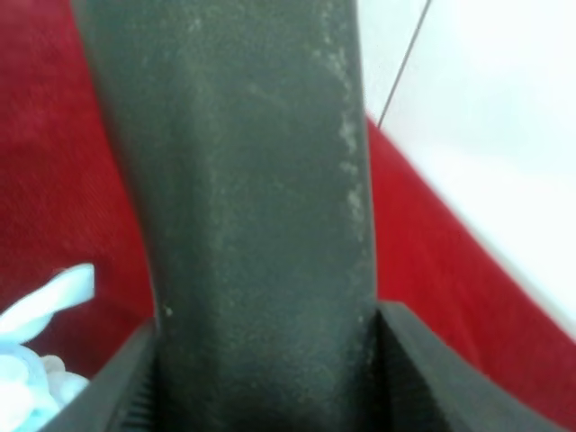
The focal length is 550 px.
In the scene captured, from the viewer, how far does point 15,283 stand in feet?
1.11

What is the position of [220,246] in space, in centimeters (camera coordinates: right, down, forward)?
(-1.2, 0.3, 8.9)

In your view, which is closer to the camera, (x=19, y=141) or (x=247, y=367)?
(x=247, y=367)

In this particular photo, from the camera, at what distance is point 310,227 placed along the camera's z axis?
92 mm

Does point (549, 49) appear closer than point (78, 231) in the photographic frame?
Yes

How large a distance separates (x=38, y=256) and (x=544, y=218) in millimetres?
325

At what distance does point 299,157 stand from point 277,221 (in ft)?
0.04

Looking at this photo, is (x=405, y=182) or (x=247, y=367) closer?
(x=247, y=367)

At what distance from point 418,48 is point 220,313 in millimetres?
345

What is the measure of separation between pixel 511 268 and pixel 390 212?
9.4 centimetres

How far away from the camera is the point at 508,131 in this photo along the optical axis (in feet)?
1.16

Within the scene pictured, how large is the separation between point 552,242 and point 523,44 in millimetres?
130

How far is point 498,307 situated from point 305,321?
32.3cm

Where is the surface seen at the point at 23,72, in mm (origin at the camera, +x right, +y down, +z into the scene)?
(-206, -118, 426)

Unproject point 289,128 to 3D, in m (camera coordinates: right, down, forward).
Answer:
(-0.001, -0.016, 0.089)

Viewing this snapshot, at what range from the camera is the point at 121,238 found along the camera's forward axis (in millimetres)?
367

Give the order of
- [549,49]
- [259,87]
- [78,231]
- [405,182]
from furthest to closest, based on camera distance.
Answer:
1. [405,182]
2. [78,231]
3. [549,49]
4. [259,87]

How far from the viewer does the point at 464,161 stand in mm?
397

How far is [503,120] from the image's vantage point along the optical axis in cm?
35.4

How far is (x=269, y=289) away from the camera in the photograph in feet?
0.30

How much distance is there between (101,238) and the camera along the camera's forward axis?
365 mm

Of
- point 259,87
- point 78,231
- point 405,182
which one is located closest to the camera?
point 259,87

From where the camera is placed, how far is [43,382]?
0.24 m
